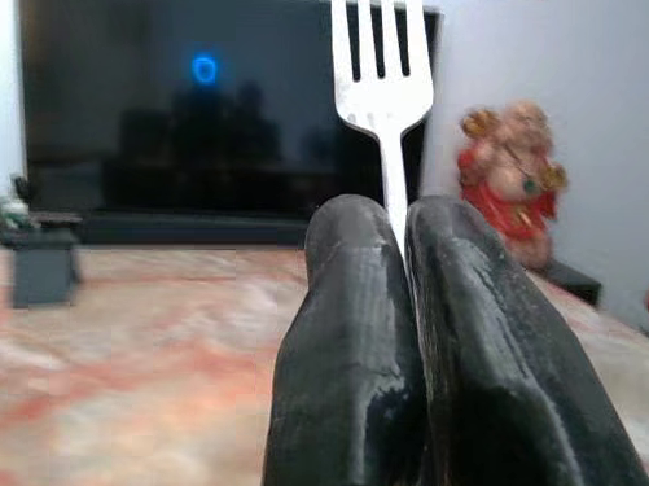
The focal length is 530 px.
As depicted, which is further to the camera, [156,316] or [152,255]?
[152,255]

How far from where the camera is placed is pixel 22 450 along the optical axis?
0.356m

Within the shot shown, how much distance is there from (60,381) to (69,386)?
0.014m

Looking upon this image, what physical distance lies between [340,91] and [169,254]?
78.0 centimetres

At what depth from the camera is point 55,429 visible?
0.380 meters

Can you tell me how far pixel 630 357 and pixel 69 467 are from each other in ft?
1.828

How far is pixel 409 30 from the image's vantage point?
0.434 feet

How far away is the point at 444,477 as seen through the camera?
6.8 centimetres

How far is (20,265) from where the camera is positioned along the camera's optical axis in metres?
0.582

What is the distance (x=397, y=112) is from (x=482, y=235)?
0.171ft

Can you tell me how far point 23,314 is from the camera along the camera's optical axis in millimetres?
572

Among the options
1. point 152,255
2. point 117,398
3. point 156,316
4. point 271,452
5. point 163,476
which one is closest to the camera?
point 271,452

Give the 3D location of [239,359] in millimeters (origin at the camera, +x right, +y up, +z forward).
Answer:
(-80, -110, 498)

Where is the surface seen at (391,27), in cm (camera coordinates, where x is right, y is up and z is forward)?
(1.7, 5.4, 13.1)

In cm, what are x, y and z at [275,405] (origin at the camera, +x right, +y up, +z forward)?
(-0.6, -1.9, 6.3)

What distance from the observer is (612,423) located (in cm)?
6.1

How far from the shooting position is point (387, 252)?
0.078 metres

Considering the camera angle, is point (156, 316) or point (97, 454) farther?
point (156, 316)

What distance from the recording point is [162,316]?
0.587 meters

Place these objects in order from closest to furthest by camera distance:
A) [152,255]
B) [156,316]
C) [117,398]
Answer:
1. [117,398]
2. [156,316]
3. [152,255]

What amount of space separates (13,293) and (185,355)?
0.776ft

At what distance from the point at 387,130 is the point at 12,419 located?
1.301 feet

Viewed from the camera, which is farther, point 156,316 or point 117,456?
point 156,316
